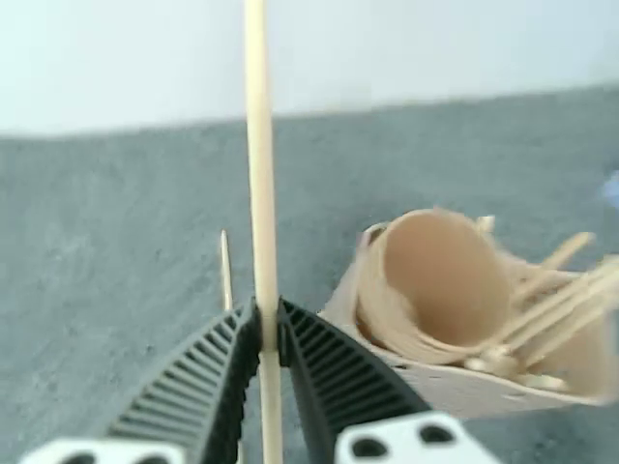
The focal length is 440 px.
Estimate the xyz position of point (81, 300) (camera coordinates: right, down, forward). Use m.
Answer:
(-0.183, 0.054, 0.355)

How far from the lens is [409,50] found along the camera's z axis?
46.3 centimetres

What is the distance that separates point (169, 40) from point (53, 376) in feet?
0.94

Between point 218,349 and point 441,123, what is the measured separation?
0.48 meters

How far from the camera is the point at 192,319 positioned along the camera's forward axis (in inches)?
14.32

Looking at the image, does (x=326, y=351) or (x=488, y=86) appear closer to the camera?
(x=326, y=351)

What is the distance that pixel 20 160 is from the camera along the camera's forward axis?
0.40m

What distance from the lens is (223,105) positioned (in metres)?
0.46

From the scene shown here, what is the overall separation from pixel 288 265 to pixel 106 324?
0.518 ft

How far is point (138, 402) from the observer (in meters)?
0.09

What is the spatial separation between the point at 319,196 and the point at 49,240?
0.805 ft

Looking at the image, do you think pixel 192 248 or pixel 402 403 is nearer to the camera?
pixel 402 403

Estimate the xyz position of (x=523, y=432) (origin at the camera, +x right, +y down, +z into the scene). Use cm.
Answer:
(18.2, 16.8, 36.9)

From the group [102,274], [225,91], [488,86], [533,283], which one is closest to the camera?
[533,283]

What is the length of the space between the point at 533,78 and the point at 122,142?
1.634 feet

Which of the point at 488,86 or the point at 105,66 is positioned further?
the point at 488,86

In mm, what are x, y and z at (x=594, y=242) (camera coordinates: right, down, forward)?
(313, 10, 478)

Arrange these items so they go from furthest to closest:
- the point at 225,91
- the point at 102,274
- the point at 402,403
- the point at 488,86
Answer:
the point at 488,86, the point at 225,91, the point at 102,274, the point at 402,403

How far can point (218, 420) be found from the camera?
3.29 inches

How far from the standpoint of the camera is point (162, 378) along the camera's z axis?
0.09m

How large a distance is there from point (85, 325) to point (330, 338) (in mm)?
303

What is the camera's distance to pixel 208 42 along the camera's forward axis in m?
0.39

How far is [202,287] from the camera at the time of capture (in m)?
0.38
